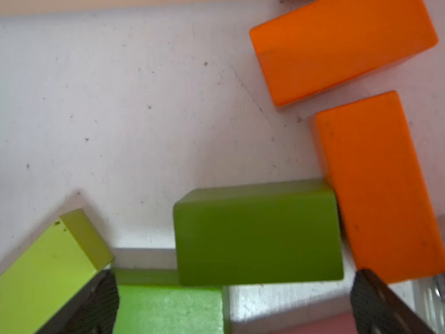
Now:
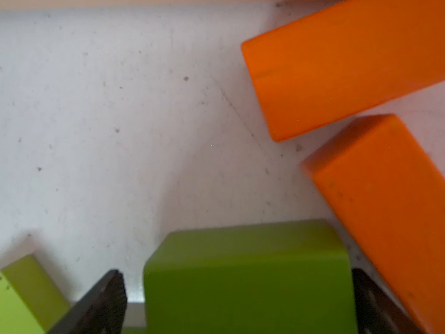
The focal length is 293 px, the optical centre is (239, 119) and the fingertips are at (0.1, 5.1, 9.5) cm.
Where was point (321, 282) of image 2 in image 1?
[313, 217]
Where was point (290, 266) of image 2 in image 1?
[289, 205]
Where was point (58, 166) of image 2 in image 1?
[102, 137]
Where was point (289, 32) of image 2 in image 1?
[287, 20]
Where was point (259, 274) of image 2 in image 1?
[264, 211]
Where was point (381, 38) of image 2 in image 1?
[360, 23]
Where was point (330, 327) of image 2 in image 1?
[319, 253]
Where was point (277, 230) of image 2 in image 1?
[280, 186]
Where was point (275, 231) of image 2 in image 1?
[279, 186]
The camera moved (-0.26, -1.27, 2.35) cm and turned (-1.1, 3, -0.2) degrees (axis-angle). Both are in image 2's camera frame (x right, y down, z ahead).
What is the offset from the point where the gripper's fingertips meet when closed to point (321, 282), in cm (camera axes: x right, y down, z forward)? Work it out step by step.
In image 1: (313, 217)
Lens distortion: small
With the camera's turn undone = (313, 217) rotated by (1.1, -3, 0.2) degrees = (296, 210)
Shift in y = 210 - 282 = -72 px
Pixels from centre = 210 - 119 = 91 px
Depth = (focal length · move down - pixels from centre · move ahead) / shift = (293 · (-1.27) - 91 · 2.35) / (-72) = (-372.11 - 213.85) / (-72) = -585.96 / (-72) = 8.1 cm
Right of the camera ≈ 2.3 cm
Down from the camera ≈ 4.3 cm
From the fingertips = (right, down, depth) - fingertips = (2.3, 4.3, 8.1) - (0.1, 5.1, 9.5) = (2.2, -0.8, -1.4) cm
Between the fingers? maybe
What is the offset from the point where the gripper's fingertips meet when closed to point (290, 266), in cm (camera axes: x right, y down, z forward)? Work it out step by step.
In image 1: (289, 205)
Lens distortion: small
With the camera's turn undone = (289, 205) rotated by (1.1, -3, 0.2) degrees = (273, 198)
Shift in y = 198 - 266 = -68 px
Pixels from centre = 198 - 119 = 79 px
Depth = (focal length · move down - pixels from centre · move ahead) / shift = (293 · (-1.27) - 79 · 2.35) / (-68) = (-372.11 - 185.65) / (-68) = -557.76 / (-68) = 8.2 cm
Right of the camera ≈ 1.5 cm
Down from the camera ≈ 3.9 cm
From the fingertips = (right, down, depth) - fingertips = (1.5, 3.9, 8.2) - (0.1, 5.1, 9.5) = (1.4, -1.2, -1.3) cm
Between the fingers? maybe
